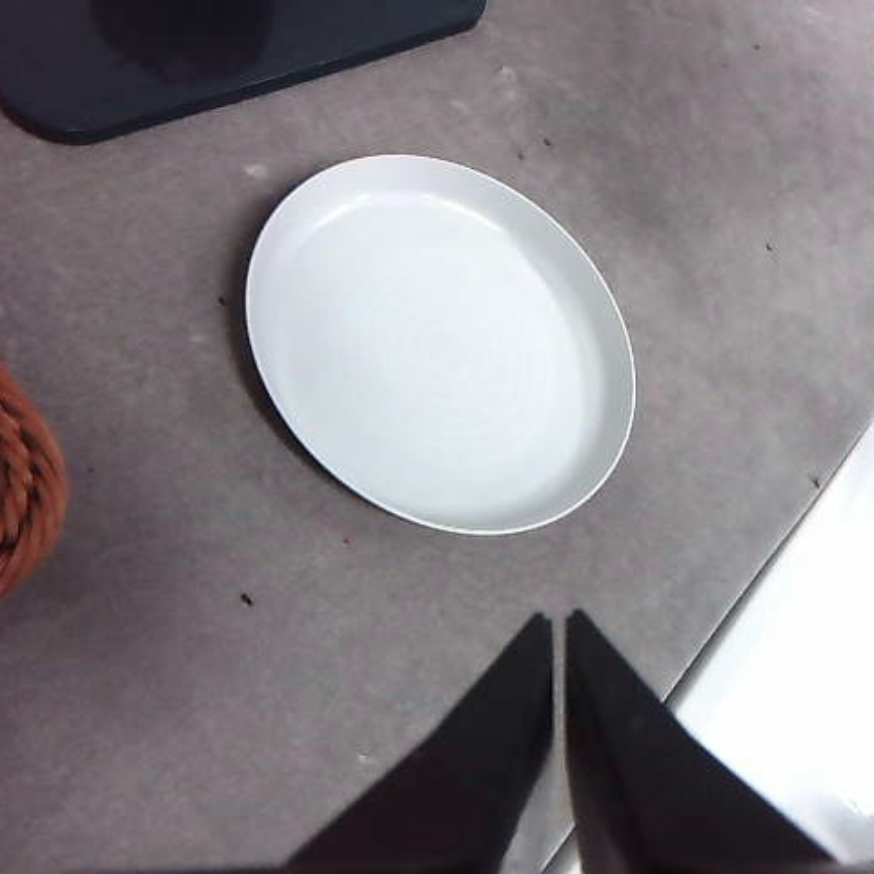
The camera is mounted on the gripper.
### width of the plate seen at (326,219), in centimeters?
18.7 cm

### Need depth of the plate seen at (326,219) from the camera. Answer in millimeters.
371 mm

